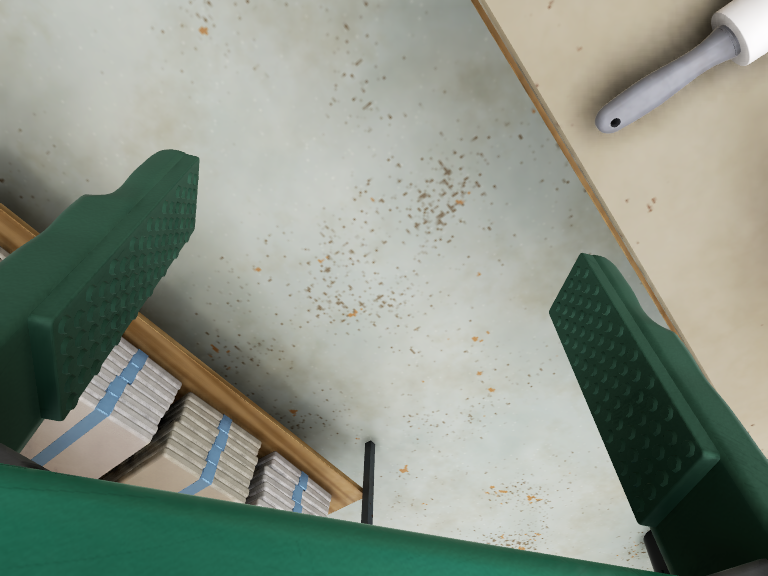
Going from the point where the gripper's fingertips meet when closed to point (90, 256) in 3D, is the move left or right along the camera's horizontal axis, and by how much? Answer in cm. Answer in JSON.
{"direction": "left", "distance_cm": 5.1}

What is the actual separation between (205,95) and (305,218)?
410 millimetres

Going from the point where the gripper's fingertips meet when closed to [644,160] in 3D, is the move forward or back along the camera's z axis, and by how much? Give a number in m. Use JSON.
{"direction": "forward", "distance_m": 0.382}

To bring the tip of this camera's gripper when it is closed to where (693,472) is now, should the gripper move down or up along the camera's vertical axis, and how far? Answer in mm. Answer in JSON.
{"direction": "down", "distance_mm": 45}

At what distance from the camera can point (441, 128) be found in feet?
4.49

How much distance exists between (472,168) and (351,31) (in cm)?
46.4

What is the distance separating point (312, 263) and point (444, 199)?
44.3 centimetres

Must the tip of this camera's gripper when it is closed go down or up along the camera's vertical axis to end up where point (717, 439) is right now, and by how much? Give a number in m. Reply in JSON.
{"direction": "down", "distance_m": 0.039}

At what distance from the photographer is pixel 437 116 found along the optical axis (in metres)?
1.35

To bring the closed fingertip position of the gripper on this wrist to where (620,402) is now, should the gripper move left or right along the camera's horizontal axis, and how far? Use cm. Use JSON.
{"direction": "right", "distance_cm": 5.0}

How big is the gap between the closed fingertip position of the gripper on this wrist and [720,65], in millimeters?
490

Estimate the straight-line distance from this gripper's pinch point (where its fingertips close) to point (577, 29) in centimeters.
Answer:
42.0

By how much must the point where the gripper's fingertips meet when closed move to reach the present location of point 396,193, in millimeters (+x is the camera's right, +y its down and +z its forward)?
(34, -252, 1325)

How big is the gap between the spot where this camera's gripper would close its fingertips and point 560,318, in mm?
54

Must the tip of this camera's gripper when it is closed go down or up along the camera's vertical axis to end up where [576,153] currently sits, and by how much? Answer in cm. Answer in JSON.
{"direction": "up", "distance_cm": 12.2}

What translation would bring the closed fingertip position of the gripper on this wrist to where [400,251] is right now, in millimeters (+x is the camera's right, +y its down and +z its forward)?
(48, -97, 1427)

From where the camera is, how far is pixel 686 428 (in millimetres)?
94

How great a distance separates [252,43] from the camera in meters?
1.26

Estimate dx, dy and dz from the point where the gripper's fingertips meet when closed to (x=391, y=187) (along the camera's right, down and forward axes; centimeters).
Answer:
(1.9, -26.7, 131.5)

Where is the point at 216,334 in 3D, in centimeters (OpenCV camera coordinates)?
(-56.2, 15.6, 175.6)
